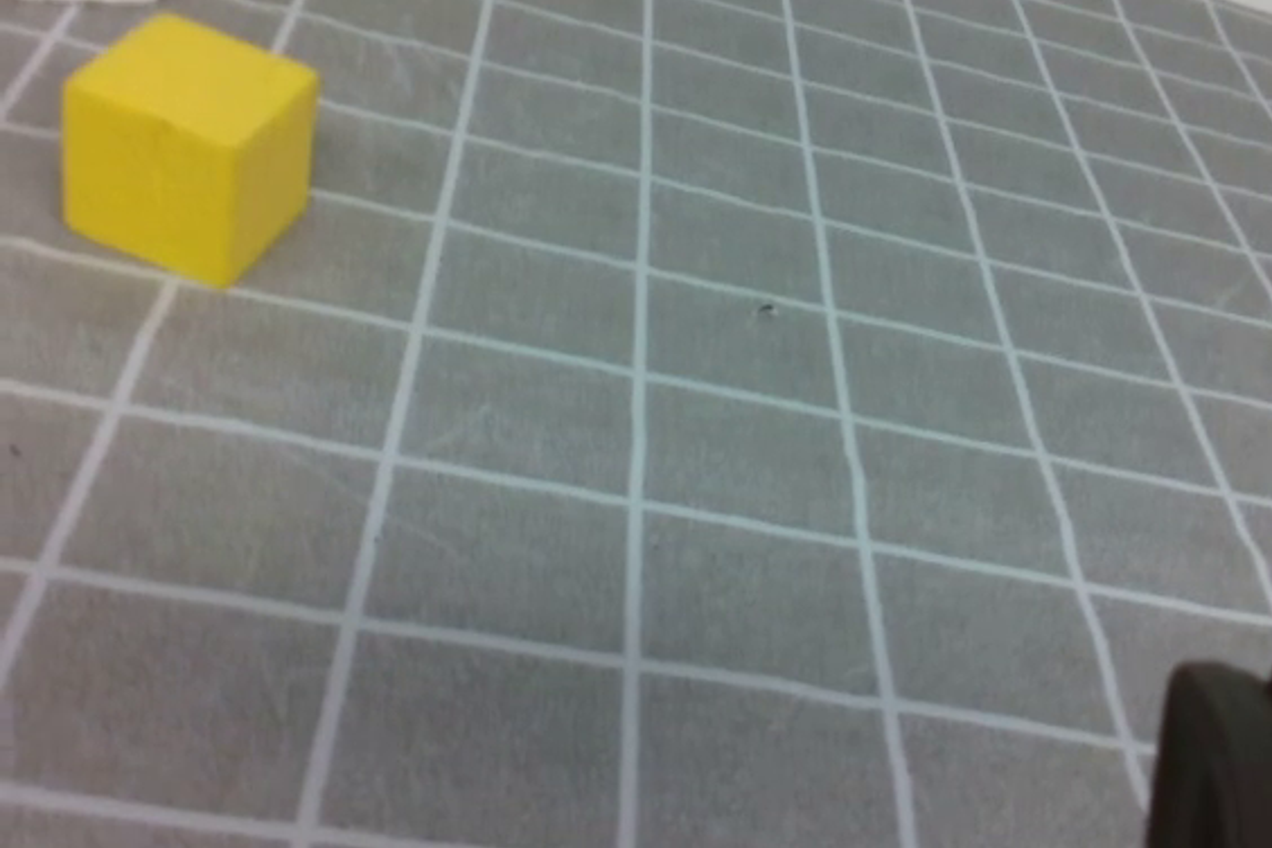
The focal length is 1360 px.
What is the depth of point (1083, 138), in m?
0.459
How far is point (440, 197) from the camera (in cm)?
33.0
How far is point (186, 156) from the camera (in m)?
0.264
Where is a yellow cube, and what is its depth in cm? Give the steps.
Location: (188, 122)
Edges: (64, 100), (305, 194)
Span in pixels = sqrt((305 - 64)^2 + (194 - 100)^2) = 259 px
Actual span ≈ 5.3 cm
Depth = focal length * actual span / span in pixels = 1360 * 5.3 / 259 = 27.8 cm
